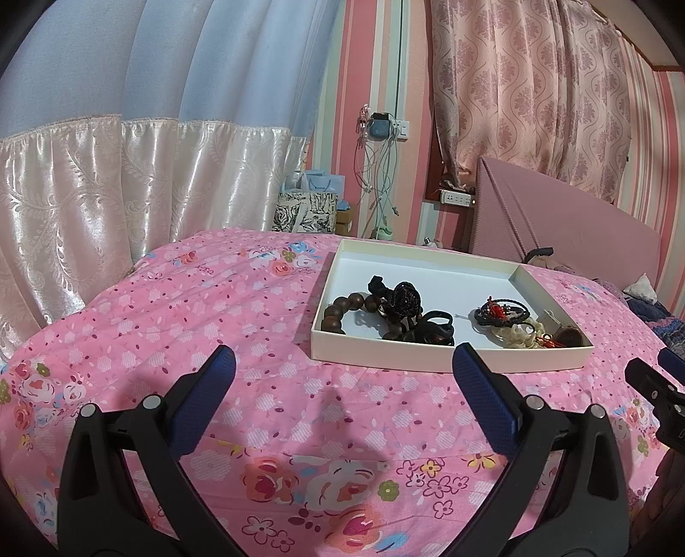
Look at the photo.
> Is the point at column 189, row 341 nearer to the point the photo was taken from than the point at column 415, row 478? Return a boolean.
false
> Is the point at column 330, row 101 nearer to the point the photo was taken from than the point at column 497, row 347? Return a boolean.
false
> Is the point at column 496, row 332 nearer to the point the photo was taken from than the point at column 250, row 153? Return a boolean.
true
> What's the camera depth reading for the point at column 260, row 210? Reply in plain English.
Maybe 64.3 centimeters.
> What's the as-the-crow-flies distance from the point at column 260, row 210 to the point at column 497, row 347? Reply in plain English.
It comes to 60.0 centimeters.
